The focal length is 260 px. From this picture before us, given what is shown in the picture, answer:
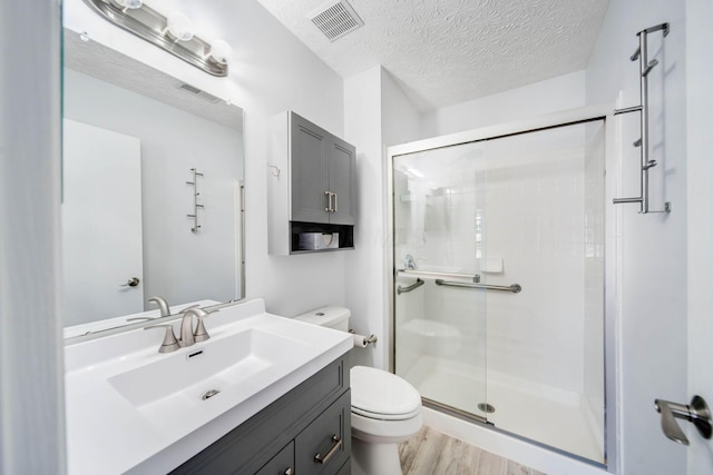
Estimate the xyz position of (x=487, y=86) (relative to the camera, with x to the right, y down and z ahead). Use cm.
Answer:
(105, -122, 209)

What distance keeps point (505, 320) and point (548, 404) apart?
60 cm

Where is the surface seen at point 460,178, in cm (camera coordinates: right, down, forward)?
(75, -42, 187)

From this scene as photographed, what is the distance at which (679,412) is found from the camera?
1.61 ft

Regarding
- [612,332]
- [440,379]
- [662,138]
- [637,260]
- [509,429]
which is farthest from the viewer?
[440,379]

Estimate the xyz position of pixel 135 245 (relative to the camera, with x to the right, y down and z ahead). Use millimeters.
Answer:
(-809, 29, 949)

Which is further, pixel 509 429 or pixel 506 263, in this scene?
pixel 506 263

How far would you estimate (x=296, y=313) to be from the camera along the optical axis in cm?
157

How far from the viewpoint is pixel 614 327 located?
1247 mm

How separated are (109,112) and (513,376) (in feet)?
9.36

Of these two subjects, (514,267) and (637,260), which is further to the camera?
(514,267)

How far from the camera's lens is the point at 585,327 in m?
1.86

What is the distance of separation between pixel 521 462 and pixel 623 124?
1815 mm

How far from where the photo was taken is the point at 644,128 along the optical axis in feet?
2.84

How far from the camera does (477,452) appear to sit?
4.99 ft

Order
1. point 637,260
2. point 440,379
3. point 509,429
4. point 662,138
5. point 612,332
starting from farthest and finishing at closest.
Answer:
point 440,379 → point 509,429 → point 612,332 → point 637,260 → point 662,138

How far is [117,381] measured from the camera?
757 millimetres

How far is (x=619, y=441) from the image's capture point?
121cm

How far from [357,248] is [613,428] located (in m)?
1.65

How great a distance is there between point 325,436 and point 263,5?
2.02 meters

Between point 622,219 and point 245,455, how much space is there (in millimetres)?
1719

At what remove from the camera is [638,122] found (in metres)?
1.04
